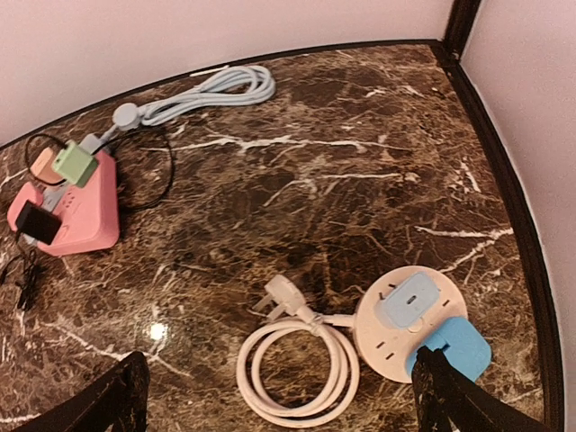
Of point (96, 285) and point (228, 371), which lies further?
point (96, 285)

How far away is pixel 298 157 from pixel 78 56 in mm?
372

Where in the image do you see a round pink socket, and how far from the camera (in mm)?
(396, 337), 227 mm

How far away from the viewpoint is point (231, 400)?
252mm

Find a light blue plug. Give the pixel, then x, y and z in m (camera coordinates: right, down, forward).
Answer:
(409, 300), at (0.092, 0.059, 0.199)

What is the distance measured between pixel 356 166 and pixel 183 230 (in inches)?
7.82

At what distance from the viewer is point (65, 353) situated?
287 millimetres

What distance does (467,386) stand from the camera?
0.211ft

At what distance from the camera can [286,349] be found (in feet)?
0.864

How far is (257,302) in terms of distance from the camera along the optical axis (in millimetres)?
283

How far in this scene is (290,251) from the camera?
0.973 ft

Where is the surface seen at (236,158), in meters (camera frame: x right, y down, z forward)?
(-0.049, -0.066, 0.344)

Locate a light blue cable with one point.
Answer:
[207, 94]

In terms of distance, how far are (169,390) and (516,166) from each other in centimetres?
49.4

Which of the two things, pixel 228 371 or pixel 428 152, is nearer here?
pixel 228 371

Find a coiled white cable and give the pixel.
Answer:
(297, 364)

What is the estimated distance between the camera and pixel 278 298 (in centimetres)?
25.3

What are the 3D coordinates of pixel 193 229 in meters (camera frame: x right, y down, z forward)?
(-0.091, 0.013, 0.320)

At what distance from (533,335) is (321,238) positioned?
0.823 ft

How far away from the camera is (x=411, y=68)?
36.1 centimetres

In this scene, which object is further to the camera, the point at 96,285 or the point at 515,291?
the point at 96,285
